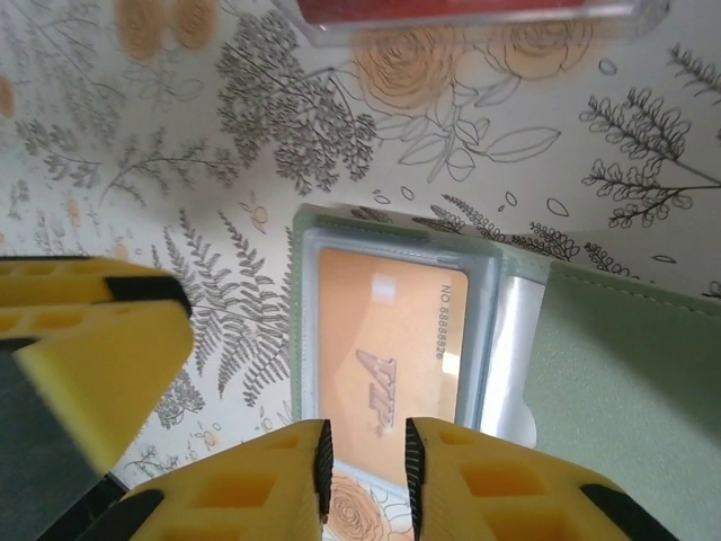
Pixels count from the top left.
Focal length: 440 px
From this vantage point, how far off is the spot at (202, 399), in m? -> 0.248
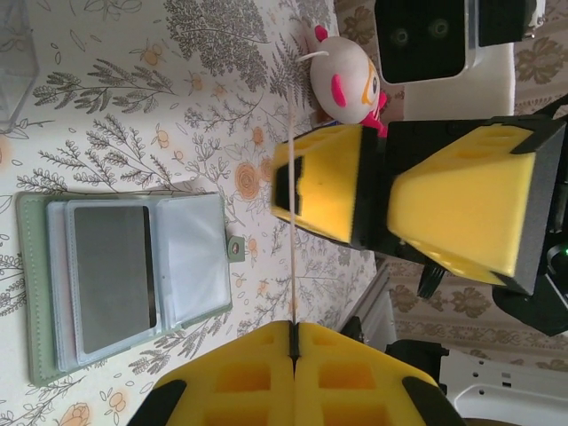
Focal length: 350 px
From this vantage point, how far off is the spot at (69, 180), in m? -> 0.209
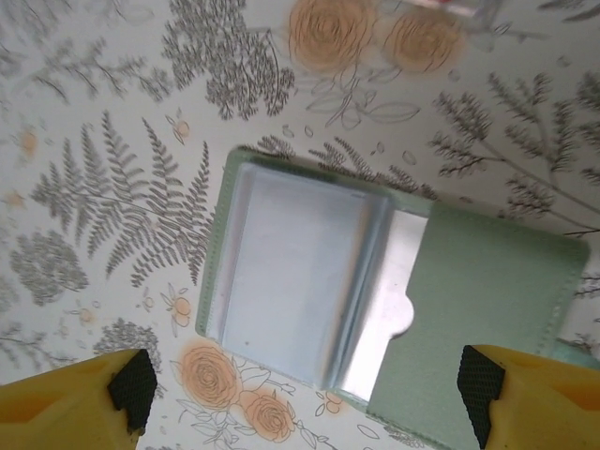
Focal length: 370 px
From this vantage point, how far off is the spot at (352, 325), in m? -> 0.170
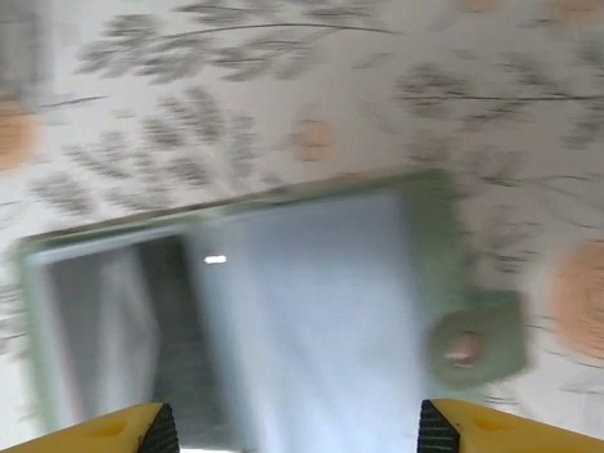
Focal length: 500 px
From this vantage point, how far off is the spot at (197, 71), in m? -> 0.174
